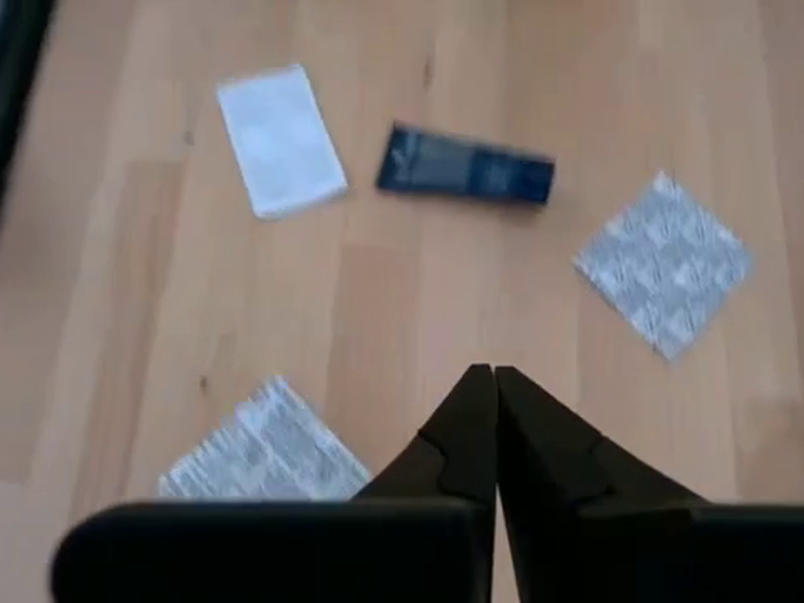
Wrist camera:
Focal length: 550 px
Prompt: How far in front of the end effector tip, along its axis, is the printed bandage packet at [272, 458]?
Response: 14 cm

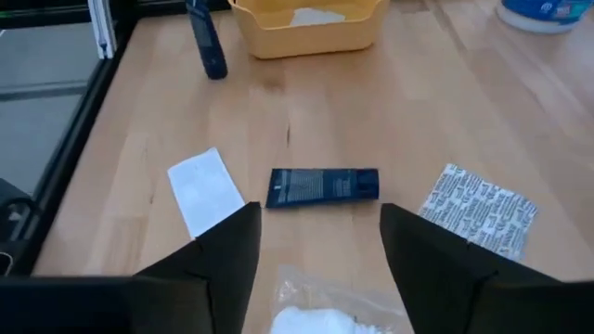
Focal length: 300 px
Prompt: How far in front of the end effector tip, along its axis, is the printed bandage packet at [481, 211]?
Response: 14 cm

